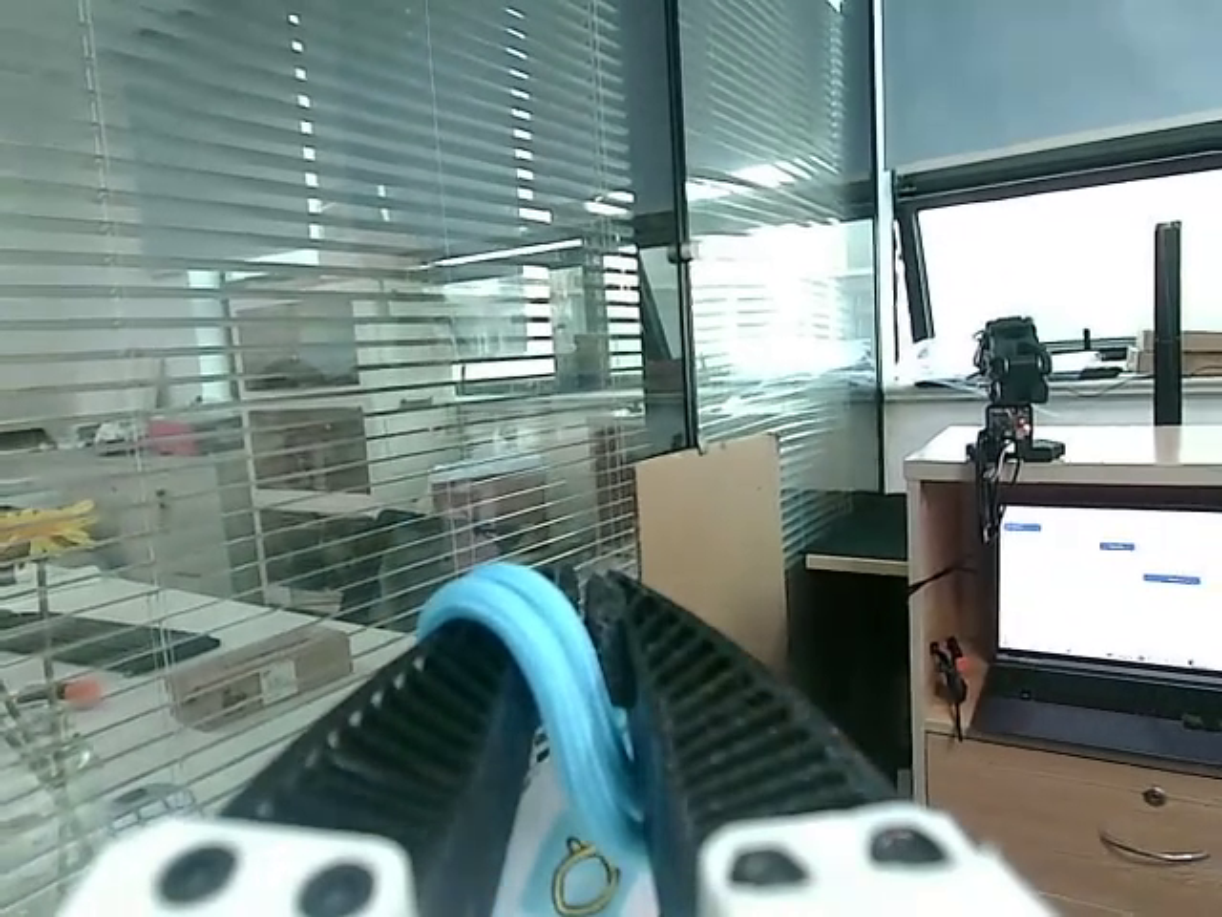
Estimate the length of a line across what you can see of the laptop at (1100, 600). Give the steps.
Physical size ≈ 36.0 cm
Opposite edges: (1096, 749), (1103, 506)
Apparent size = √((1103 − 1096)² + (749 − 506)²) = 243 px
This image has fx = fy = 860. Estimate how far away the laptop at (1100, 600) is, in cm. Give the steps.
Depth = focal length × physical size ÷ apparent size = 860 × 36.0 ÷ 243 = 127.4 cm
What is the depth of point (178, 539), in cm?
73.2
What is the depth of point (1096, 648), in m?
1.356
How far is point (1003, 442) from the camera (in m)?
1.299
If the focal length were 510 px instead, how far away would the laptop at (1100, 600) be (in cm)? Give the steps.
Depth = focal length × physical size ÷ apparent size = 510 × 36.0 ÷ 243 = 75.6 cm
